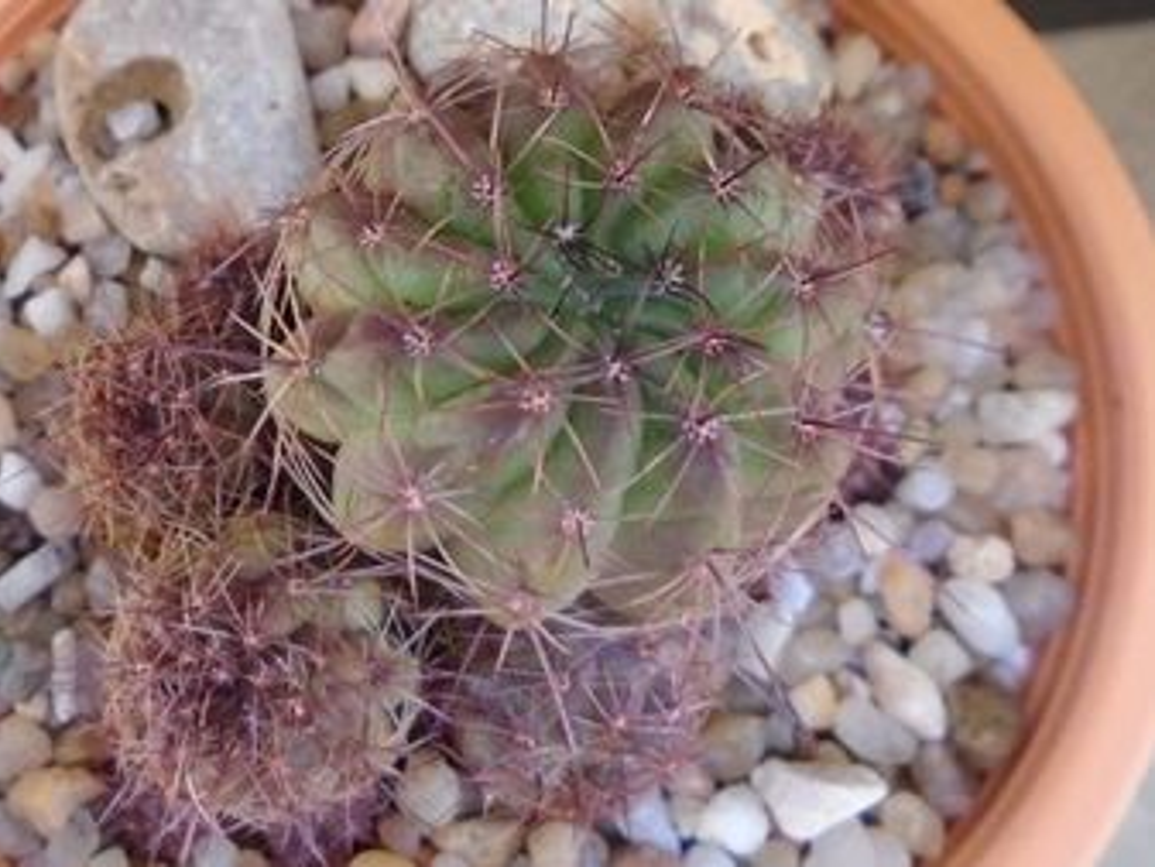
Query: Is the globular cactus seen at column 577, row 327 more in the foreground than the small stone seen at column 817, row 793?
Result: yes
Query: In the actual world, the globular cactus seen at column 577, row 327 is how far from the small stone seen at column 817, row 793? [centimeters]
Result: 9 centimeters
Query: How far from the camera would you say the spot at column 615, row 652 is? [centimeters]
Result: 35 centimeters
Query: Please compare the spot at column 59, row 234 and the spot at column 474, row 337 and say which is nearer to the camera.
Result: the spot at column 474, row 337
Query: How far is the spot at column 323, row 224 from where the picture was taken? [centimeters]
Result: 32 centimeters
